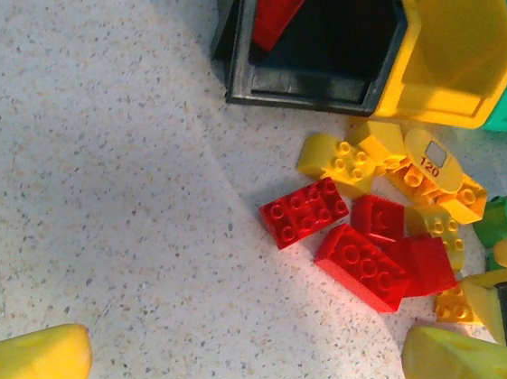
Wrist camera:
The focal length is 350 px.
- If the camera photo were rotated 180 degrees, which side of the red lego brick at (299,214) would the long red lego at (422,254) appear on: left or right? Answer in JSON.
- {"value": "left"}
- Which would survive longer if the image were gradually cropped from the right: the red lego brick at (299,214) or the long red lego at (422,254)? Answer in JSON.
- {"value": "the red lego brick"}
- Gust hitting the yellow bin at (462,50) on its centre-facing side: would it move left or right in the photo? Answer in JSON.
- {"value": "right"}
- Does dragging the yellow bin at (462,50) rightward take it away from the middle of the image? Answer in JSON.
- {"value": "yes"}
